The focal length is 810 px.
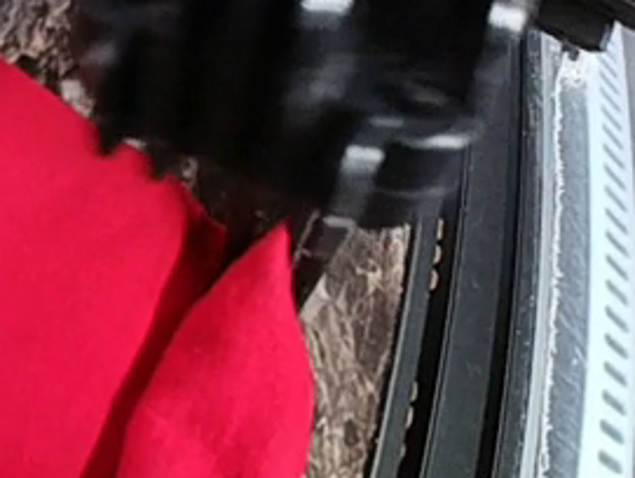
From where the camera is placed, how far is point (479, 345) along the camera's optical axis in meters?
0.23

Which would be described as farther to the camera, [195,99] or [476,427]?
[476,427]

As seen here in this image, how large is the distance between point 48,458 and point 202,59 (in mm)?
94

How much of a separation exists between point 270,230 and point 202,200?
0.02 m

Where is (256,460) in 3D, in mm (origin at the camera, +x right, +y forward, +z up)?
(-10, 135, -38)

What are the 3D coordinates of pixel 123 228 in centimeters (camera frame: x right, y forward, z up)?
(-3.7, 14.8, 0.2)

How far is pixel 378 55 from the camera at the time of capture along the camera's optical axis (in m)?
0.06

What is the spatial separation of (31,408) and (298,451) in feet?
0.16

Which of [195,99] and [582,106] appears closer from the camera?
[195,99]

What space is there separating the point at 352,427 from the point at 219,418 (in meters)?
0.06

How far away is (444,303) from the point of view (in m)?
0.23

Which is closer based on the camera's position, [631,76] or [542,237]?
[542,237]

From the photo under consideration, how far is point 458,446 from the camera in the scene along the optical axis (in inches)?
8.21

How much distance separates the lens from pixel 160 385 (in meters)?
0.14

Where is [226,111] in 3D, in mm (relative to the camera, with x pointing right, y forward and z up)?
(-6, 57, 9)

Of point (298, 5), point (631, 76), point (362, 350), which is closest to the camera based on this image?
point (298, 5)

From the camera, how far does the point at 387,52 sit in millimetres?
58

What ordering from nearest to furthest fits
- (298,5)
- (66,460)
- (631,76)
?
(298,5) < (66,460) < (631,76)

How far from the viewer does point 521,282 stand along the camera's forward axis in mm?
252

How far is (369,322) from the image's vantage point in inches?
7.83

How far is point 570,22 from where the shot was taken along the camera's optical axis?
0.502 ft

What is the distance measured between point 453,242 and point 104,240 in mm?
120
